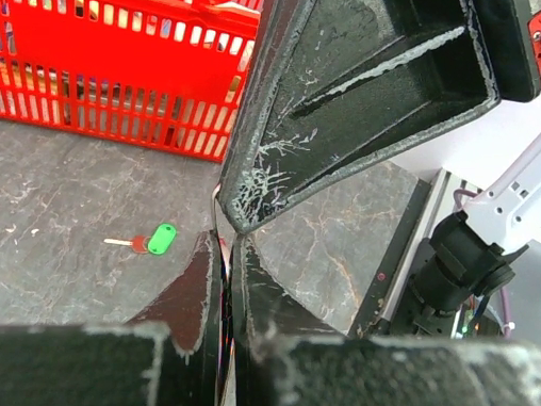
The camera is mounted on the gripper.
Prompt: How far back from the lens is the spot at pixel <375, 295>? Answer in meters. No need to be exact.
Response: 0.60m.

Prompt: What is the true 3D distance from the spot at pixel <332, 216> to the spot at pixel <367, 297>? Answer in meters. No need to be exact.
Response: Just about 0.13m.

Prompt: What margin of depth does the spot at pixel <332, 216> have over the spot at pixel <490, 75>? Answer in meters. No need to be exact.
Response: It's 0.55m deeper.

Prompt: Tell me the distance from the viewpoint to the spot at pixel <195, 79>. Answer in meters. No need to be exact.
Response: Maybe 0.54m.

Prompt: Compared with the spot at pixel <367, 297>, is the spot at pixel <288, 98> closer to the camera?
Response: Yes.

